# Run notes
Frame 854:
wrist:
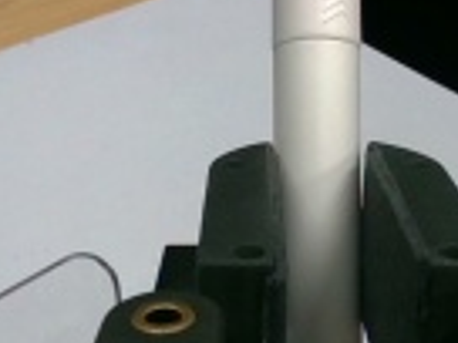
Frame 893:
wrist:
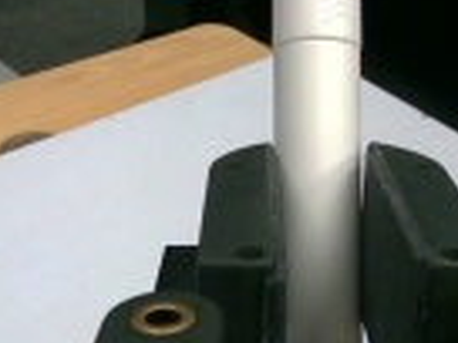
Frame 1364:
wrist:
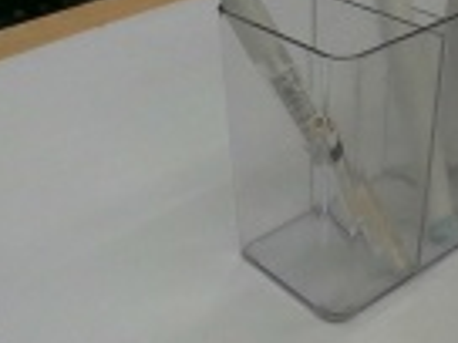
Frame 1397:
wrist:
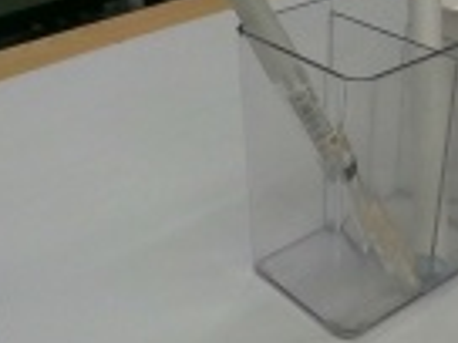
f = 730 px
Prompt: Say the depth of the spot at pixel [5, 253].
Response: Its depth is about 12.4 inches.

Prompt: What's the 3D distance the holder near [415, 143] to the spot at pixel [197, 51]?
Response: The distance is about 11.3 inches.

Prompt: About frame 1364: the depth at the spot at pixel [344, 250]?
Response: 9.5 inches.

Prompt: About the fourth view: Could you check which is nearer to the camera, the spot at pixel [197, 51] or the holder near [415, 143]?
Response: The holder near [415, 143] is nearer the lens.

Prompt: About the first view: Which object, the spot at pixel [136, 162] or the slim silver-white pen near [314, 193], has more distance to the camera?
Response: The farther one is the spot at pixel [136, 162].

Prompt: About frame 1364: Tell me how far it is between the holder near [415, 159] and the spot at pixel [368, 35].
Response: ~1.8 inches

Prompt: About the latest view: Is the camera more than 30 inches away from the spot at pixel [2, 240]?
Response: No.

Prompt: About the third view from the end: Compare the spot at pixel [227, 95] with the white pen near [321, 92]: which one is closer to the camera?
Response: Pretty sure it's the white pen near [321, 92].

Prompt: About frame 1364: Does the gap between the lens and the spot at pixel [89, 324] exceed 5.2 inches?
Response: Yes.

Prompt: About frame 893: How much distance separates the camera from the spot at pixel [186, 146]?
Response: 18.8 inches from the camera.

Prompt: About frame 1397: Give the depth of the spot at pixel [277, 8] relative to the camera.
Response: It's roughly 22.1 inches from the lens.

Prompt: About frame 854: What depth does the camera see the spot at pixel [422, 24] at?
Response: Looks like 35.5 inches.

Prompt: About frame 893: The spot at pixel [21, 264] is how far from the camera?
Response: 14.7 inches or so.

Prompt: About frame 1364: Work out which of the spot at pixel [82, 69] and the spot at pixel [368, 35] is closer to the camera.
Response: That's the spot at pixel [368, 35].

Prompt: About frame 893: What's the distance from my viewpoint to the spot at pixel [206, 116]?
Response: 20.1 inches from the camera.

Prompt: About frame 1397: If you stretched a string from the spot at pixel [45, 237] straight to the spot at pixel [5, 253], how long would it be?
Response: Approximately 0.7 inches.

